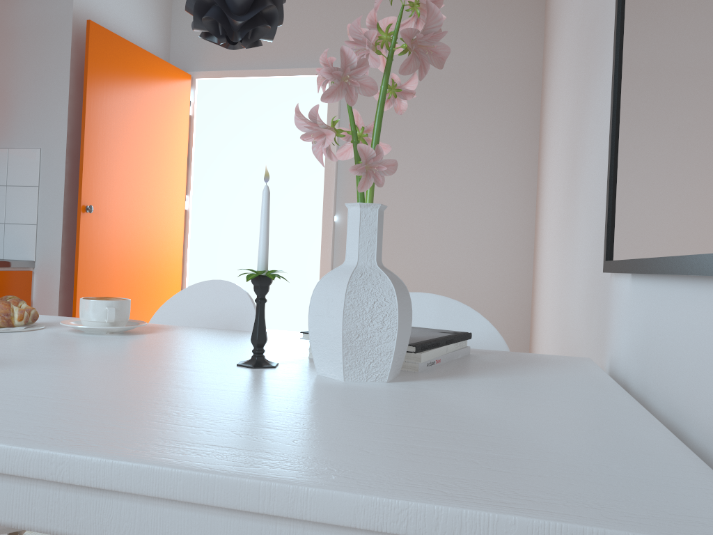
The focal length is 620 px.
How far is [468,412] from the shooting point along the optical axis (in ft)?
2.22

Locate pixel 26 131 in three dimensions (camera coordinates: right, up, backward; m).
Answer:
(-1.54, 0.64, -3.04)

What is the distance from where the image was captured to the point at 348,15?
141 inches

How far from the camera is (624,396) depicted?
81cm

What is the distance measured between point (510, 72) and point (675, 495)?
3.23m

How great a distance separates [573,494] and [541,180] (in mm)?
2765

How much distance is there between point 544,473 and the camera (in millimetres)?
484

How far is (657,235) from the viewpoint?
2.59 ft

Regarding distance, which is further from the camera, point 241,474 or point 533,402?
point 533,402

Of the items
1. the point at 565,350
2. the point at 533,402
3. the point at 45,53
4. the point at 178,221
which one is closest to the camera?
the point at 533,402

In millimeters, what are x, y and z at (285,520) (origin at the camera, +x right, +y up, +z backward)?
(-37, -186, -443)

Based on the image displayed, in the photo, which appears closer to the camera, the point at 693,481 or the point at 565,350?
the point at 693,481

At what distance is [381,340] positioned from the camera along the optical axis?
0.81 m

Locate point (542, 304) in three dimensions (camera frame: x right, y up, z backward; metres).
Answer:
(0.87, -0.19, -2.64)

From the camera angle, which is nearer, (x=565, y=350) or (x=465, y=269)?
(x=565, y=350)

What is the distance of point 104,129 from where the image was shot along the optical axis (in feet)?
10.1

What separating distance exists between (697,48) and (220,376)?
678 millimetres

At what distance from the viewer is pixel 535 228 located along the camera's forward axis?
3.26 metres

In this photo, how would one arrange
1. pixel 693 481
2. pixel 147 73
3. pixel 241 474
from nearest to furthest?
pixel 241 474 → pixel 693 481 → pixel 147 73

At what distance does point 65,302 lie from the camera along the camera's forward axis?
302 centimetres

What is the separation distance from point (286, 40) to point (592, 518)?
11.9ft

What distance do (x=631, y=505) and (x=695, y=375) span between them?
291 millimetres

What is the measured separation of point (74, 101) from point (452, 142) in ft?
6.49
